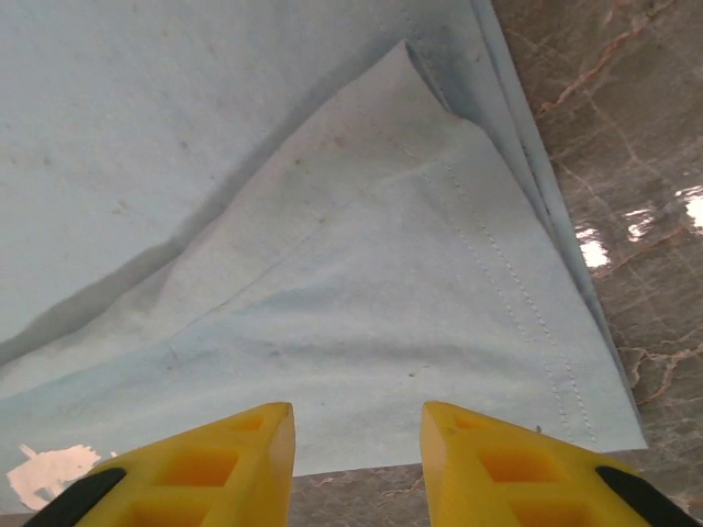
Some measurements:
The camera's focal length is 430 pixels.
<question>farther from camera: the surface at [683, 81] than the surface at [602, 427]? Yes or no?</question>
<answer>no</answer>
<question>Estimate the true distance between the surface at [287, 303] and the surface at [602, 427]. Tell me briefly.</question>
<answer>Somewhere around 0.121 m.</answer>
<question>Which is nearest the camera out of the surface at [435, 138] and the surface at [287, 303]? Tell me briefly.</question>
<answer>I'd say the surface at [435, 138].</answer>
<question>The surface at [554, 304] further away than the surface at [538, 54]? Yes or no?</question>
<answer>yes</answer>
